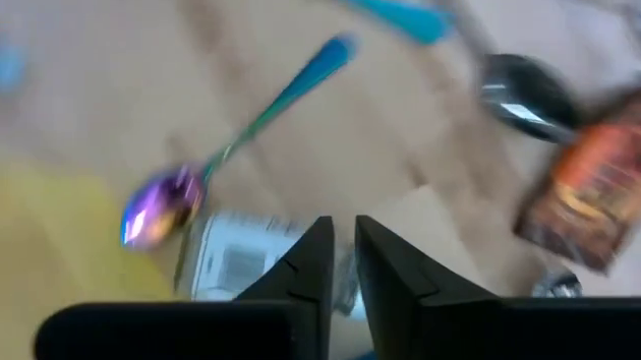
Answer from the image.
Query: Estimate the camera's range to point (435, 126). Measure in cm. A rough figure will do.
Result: 22 centimeters.
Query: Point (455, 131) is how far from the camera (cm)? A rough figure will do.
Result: 22 centimeters.
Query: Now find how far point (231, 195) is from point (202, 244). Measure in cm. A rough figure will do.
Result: 5 centimeters.
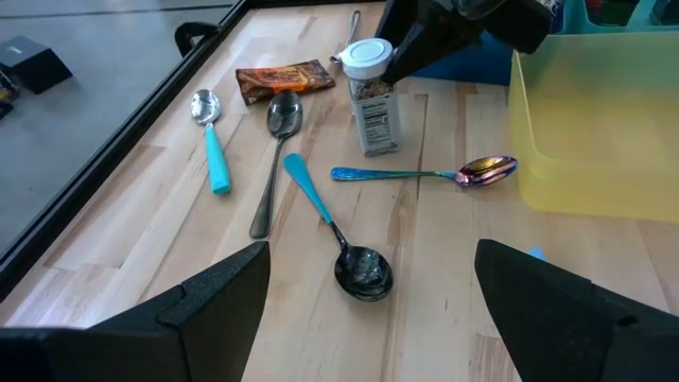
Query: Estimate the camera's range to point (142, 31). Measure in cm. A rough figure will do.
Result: 304 centimeters.
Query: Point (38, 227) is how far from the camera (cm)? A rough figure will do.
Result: 34 centimeters.
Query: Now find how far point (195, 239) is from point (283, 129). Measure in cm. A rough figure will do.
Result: 16 centimeters.
